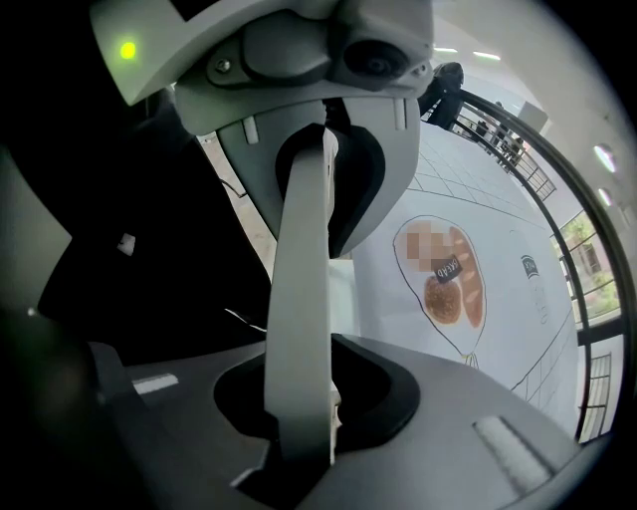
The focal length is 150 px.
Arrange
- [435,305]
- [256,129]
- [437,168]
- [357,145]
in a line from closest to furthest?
[256,129], [357,145], [435,305], [437,168]

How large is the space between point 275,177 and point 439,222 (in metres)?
0.204

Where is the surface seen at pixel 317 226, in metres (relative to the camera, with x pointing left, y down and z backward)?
(0.001, -0.014, -0.065)

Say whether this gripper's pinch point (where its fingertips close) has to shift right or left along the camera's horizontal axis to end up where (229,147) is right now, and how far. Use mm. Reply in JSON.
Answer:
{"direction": "left", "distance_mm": 35}

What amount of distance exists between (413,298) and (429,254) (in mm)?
57

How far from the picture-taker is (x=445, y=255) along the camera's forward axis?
0.143 m

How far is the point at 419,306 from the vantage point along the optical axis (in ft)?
0.393

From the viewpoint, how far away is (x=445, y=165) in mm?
238

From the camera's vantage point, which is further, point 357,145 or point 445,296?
point 445,296

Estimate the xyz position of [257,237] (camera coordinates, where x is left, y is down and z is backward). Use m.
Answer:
(0.448, -0.153, -1.043)

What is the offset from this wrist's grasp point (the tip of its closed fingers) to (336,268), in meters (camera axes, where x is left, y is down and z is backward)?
(-0.024, -0.044, -0.034)

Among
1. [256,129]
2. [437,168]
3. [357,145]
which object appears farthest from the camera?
[437,168]

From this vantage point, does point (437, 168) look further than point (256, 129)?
Yes

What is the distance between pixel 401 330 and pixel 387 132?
13.8 centimetres

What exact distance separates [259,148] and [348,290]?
12.1 centimetres

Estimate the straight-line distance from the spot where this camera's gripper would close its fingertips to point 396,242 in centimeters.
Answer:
12.2

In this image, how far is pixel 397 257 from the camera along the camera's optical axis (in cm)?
14.2

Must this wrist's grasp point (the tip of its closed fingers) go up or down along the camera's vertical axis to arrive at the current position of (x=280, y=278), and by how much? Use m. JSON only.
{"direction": "up", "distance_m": 0.046}

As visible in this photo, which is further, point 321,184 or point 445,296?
point 445,296

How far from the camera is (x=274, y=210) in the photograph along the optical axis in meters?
0.084

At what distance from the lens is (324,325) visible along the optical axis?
47 mm

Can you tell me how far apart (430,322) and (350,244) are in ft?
0.343

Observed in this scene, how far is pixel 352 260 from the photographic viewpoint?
5.65 inches

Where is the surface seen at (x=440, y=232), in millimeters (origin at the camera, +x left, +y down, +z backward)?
(-152, -33, -157)

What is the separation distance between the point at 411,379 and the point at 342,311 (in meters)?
0.084

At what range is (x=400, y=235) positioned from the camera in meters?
0.154

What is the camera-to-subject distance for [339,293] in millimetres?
130
